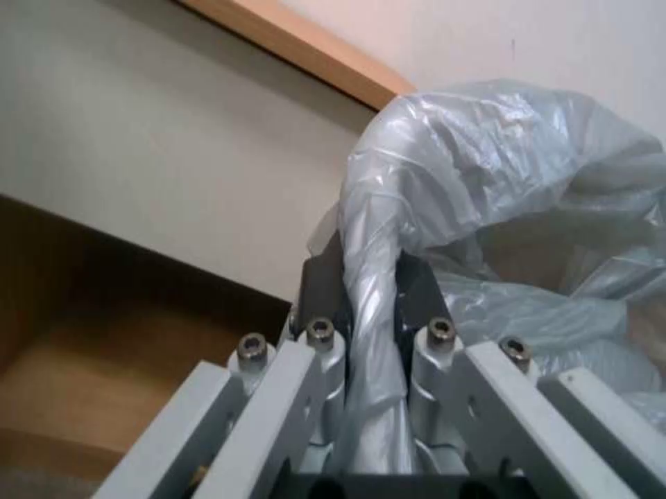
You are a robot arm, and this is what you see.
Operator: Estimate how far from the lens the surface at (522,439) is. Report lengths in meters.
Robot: The surface at (522,439) sits about 0.067m away.
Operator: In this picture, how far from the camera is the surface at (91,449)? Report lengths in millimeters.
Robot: That's 352mm.
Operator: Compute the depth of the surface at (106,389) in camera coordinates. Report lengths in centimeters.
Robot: Somewhere near 39.6cm.
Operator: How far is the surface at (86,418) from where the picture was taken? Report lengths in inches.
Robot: That's 14.4in.
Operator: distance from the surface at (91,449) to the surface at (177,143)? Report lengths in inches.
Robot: That's roughly 11.3in.
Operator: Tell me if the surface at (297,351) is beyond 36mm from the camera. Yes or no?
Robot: Yes.
